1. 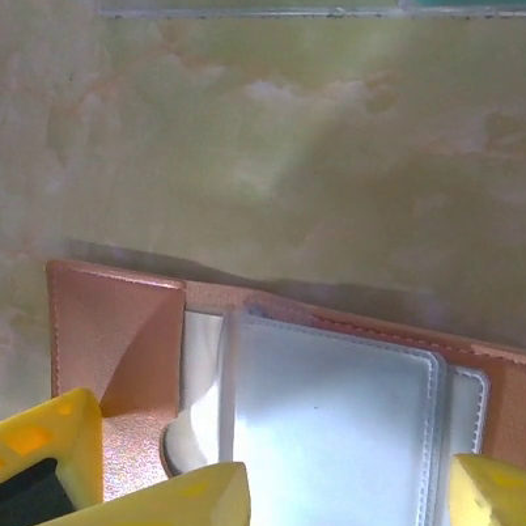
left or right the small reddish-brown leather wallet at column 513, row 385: right
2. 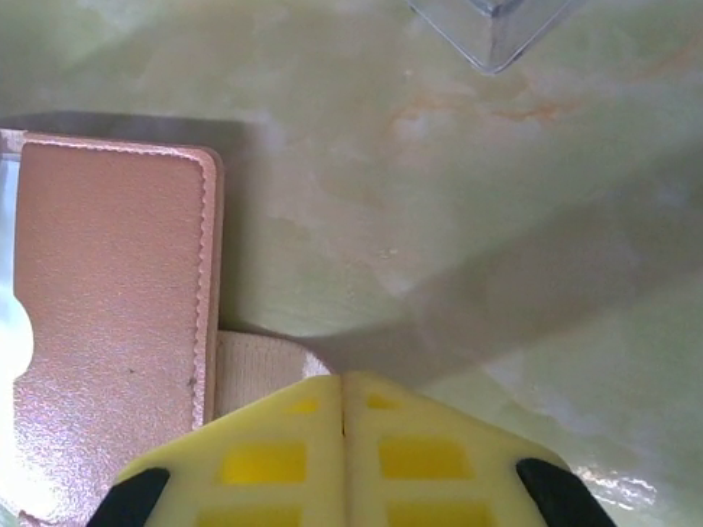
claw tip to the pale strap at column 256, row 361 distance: 4.1 centimetres
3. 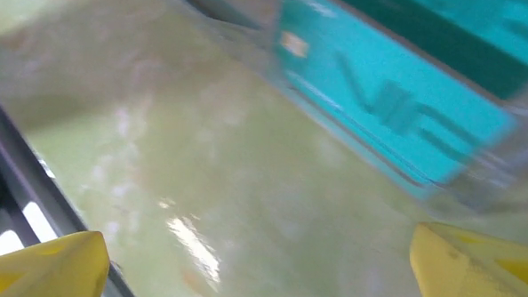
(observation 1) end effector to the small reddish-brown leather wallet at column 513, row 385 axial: 2.4 centimetres
